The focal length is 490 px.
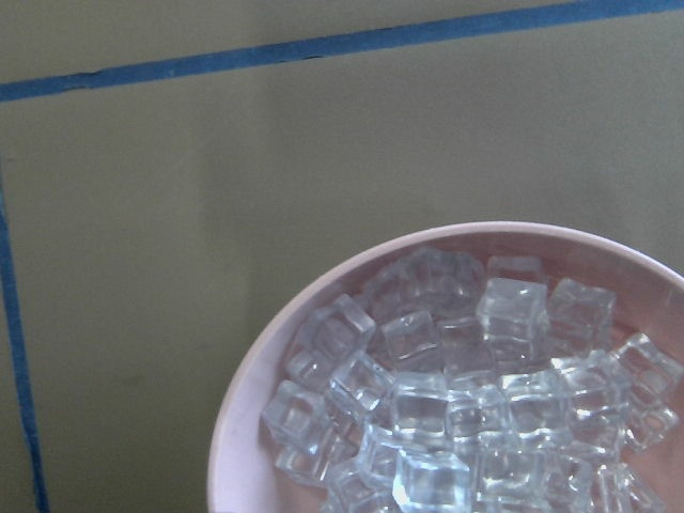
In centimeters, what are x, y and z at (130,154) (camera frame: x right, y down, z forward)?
(-11.9, -5.6, 27.7)

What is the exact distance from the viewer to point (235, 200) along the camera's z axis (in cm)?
27.3

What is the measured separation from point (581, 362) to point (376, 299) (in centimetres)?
8.8

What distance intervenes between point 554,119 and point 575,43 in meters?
0.038

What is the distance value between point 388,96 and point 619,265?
0.143 m

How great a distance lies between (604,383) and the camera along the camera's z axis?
0.197 metres

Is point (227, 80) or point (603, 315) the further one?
point (227, 80)

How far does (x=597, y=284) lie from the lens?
20.3 cm

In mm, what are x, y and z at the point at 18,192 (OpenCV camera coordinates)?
(-189, -36, 287)

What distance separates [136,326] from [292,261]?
0.331 ft

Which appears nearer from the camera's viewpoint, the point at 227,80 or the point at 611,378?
the point at 611,378

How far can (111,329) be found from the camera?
289mm

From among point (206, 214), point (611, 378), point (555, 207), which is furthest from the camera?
point (206, 214)

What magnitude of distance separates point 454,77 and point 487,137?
0.035m

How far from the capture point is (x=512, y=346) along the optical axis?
0.200 meters

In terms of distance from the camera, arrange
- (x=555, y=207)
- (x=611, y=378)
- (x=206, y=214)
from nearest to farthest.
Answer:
(x=611, y=378) < (x=555, y=207) < (x=206, y=214)

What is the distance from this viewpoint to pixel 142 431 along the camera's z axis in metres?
0.293

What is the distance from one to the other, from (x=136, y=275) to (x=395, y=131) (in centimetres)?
16.7

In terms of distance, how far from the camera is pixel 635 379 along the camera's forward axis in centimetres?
19.9

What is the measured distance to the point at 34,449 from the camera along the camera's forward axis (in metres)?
0.303

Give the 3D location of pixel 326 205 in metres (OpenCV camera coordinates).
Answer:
(-0.009, -0.027, 0.267)

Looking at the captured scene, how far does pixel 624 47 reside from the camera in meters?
0.243

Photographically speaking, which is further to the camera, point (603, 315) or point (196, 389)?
point (196, 389)
